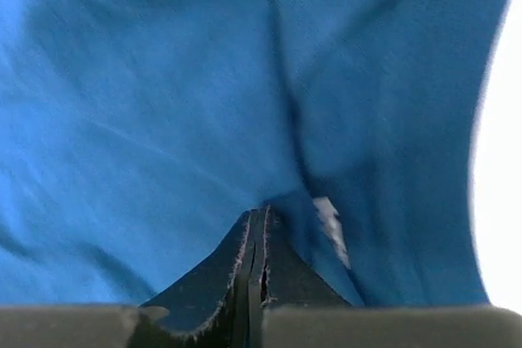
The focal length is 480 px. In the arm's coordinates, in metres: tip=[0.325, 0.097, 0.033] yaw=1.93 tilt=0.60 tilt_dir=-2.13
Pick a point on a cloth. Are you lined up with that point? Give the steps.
Cloth: at (138, 52)
Spot straight below the gripper: (267, 213)
Offset right in the picture ≈ -0.038 m
Offset up in the picture ≈ 0.050 m
Picture right, in the arm's axes = (cos(yaw), sin(yaw)) = (cos(1.93), sin(1.93)) = (-0.352, 0.936)
Picture up, in the arm's axes = (-sin(yaw), cos(yaw)) = (-0.936, -0.352)
Move = offset right × picture right + offset up × picture up = -0.038 × (-0.352, 0.936) + 0.050 × (-0.936, -0.352) = (-0.033, -0.053) m
New position = tip + move = (0.325, 0.097) + (-0.033, -0.053) = (0.292, 0.044) m
Distance to move = √((-0.033)² + (-0.053)²) = 0.062 m
Lined up (within 0.02 m)? 0.062 ≥ 0.02, so no
